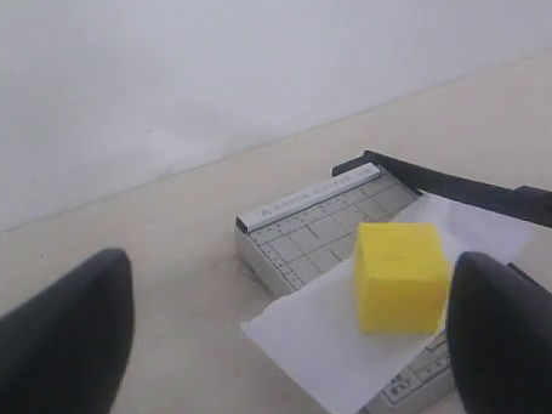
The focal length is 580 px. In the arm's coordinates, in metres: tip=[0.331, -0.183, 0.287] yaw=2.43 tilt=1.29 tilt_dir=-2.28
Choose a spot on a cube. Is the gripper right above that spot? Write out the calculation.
Cube: pixel (402, 274)
Where the gripper would land: below the image
Offset right in the image ~ 0.091 m
Offset up in the image ~ 0.213 m
Image right, in the arm's axes = (cos(yaw), sin(yaw)) = (cos(2.43), sin(2.43)) = (-0.757, 0.653)
Image up, in the arm's axes = (-sin(yaw), cos(yaw)) = (-0.653, -0.757)
Move = offset right * image right + offset up * image up = 0.091 * (-0.757, 0.653) + 0.213 * (-0.653, -0.757) = (-0.208, -0.102) m
Goal = tip + move = (0.331, -0.183) + (-0.208, -0.102) = (0.123, -0.285) m
Distance to move = sqrt((-0.208)**2 + (-0.102)**2) = 0.232 m
Lined up (within 0.02 m)? 0.232 >= 0.02, so no
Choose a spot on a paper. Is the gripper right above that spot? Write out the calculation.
Paper: pixel (307, 332)
Where the gripper would land: below the image
Offset right in the image ~ 0.025 m
Offset up in the image ~ 0.207 m
Image right, in the arm's axes = (cos(yaw), sin(yaw)) = (cos(2.43), sin(2.43)) = (-0.757, 0.653)
Image up, in the arm's axes = (-sin(yaw), cos(yaw)) = (-0.653, -0.757)
Move = offset right * image right + offset up * image up = 0.025 * (-0.757, 0.653) + 0.207 * (-0.653, -0.757) = (-0.154, -0.140) m
Goal = tip + move = (0.331, -0.183) + (-0.154, -0.140) = (0.177, -0.323) m
Distance to move = sqrt((-0.154)**2 + (-0.140)**2) = 0.208 m
Lined up (within 0.02 m)? 0.208 >= 0.02, so no
